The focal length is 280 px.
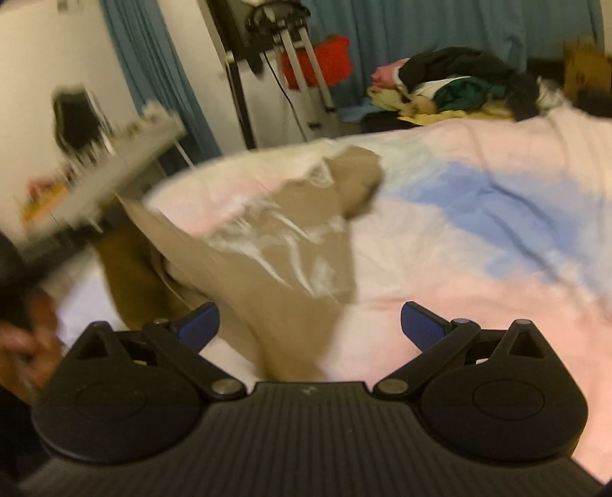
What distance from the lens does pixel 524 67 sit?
911mm

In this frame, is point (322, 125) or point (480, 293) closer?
point (480, 293)

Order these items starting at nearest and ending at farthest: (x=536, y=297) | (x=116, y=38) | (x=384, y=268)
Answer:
(x=536, y=297), (x=384, y=268), (x=116, y=38)

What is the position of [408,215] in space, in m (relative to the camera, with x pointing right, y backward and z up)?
(0.126, -0.352, 0.030)

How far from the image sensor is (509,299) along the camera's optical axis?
223 millimetres

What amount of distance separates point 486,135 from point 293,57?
28.83 inches

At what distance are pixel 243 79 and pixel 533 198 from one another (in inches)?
64.99

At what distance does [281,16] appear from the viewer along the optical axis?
2.649ft

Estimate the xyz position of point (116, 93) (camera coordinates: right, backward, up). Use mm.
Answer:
(-1327, -1405, 989)

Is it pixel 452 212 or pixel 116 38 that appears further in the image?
pixel 116 38

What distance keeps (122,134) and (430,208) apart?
1.742 metres

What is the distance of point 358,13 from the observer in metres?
1.047

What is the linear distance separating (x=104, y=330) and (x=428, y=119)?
1.092m

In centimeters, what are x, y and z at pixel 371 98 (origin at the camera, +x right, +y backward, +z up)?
(28.3, -119.8, 65.6)

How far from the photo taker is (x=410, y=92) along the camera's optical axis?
96.6 cm

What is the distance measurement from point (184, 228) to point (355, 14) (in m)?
1.294

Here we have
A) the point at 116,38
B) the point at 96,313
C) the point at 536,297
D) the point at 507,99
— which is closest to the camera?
the point at 536,297

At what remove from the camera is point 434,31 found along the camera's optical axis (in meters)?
1.012

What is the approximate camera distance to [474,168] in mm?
377

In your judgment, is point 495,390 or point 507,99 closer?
point 495,390

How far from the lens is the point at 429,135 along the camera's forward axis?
1.547ft

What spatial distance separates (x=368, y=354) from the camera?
9.08 inches

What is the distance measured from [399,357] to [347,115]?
121.0cm
